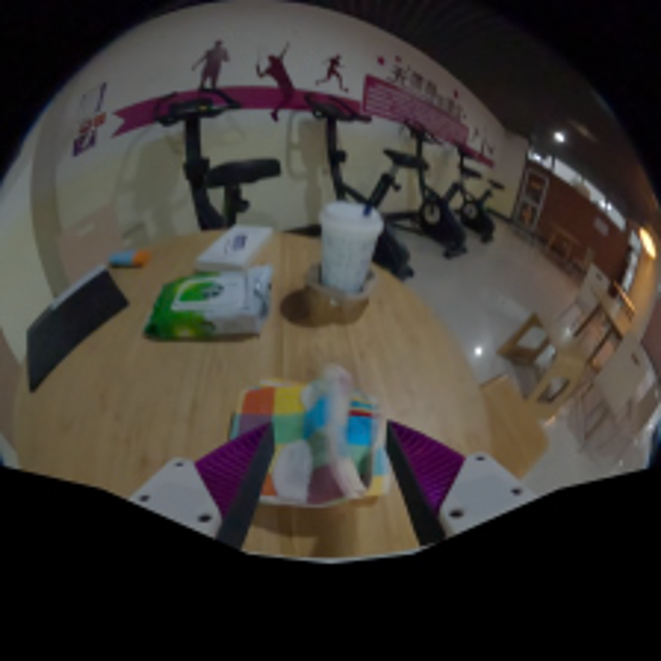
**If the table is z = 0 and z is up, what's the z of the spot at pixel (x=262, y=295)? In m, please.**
0.043 meters

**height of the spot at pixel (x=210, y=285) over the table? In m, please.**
0.043 meters

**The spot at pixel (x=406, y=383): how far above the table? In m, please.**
0.000 meters

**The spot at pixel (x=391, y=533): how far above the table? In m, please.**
0.000 meters

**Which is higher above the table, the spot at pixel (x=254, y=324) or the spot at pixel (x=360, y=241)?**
The spot at pixel (x=360, y=241)

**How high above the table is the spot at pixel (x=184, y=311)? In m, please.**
0.038 meters

